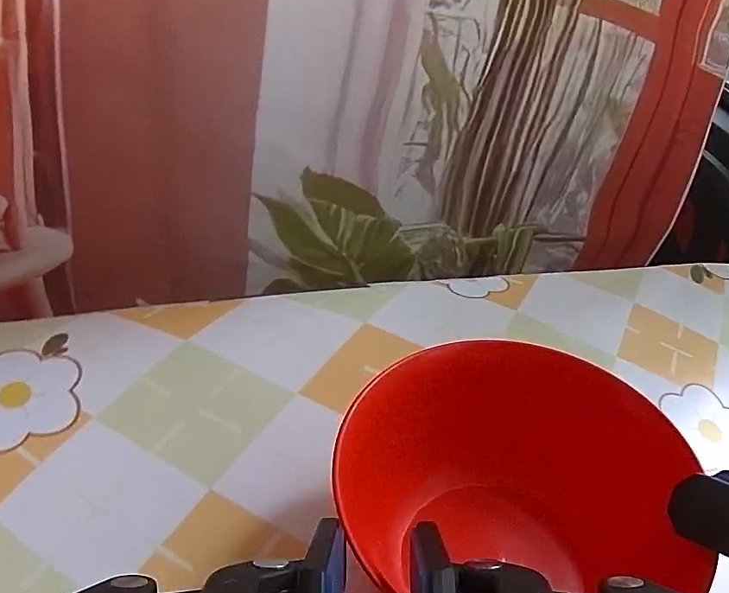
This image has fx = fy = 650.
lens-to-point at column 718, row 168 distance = 58.5 centimetres.
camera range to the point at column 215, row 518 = 20.3 centimetres.
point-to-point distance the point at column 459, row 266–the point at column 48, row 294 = 29.2 centimetres.
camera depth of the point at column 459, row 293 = 32.6 centimetres.
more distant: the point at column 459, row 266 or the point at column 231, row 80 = The point at column 459, row 266.
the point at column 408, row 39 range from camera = 36.1 centimetres.
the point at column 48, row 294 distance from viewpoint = 36.5 centimetres.
